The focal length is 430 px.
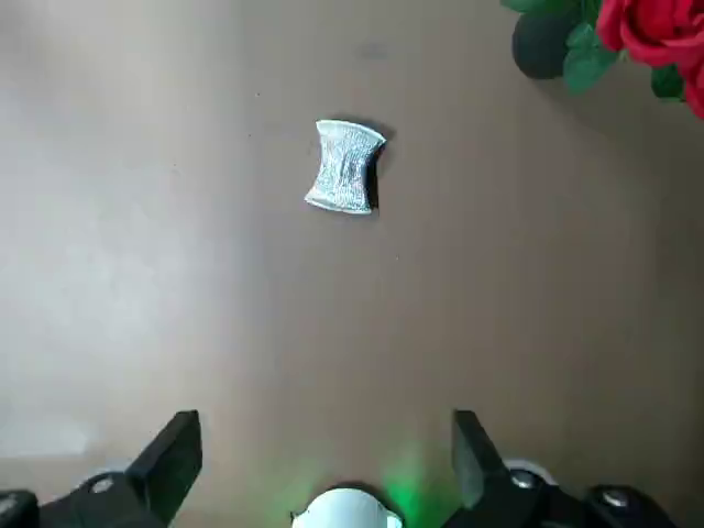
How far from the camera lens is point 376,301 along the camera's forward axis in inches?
25.14

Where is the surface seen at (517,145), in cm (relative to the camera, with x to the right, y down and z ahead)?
(22.3, -16.4, 57.7)

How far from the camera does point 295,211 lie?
612 mm

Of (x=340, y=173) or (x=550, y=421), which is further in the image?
(x=550, y=421)

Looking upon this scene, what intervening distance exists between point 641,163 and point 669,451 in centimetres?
46.2

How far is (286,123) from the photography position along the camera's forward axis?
0.584 m

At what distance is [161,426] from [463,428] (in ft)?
2.354

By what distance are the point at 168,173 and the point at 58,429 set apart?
19.14 inches

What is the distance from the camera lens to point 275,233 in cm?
62.1

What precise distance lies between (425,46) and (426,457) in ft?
2.032

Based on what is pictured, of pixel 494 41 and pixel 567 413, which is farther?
pixel 567 413

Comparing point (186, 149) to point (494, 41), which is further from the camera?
point (186, 149)

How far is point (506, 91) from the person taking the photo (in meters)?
0.562

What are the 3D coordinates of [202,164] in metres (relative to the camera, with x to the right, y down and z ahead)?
(-0.213, -0.144, 0.602)

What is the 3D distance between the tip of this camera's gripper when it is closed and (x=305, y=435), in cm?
59.1

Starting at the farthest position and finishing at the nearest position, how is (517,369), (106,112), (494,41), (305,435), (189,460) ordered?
(305,435) > (517,369) > (106,112) > (494,41) > (189,460)

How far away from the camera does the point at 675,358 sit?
639mm

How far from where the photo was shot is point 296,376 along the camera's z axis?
2.211 feet

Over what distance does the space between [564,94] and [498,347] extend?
0.367 m

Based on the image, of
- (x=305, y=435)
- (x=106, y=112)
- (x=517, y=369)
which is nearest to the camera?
(x=106, y=112)

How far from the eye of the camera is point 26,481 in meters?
0.744

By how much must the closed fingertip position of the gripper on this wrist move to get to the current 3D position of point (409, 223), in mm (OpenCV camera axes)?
(89, -115, 453)

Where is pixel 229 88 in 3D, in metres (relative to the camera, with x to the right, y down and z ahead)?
(-0.169, -0.241, 0.576)

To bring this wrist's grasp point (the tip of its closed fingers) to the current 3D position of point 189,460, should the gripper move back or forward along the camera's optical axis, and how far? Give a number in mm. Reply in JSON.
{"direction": "back", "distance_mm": 26}

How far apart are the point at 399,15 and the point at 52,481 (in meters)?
0.936

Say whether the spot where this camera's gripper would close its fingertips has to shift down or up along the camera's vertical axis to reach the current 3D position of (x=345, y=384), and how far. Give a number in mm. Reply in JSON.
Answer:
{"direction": "down", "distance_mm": 133}

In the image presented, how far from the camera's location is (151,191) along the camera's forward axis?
2.015ft
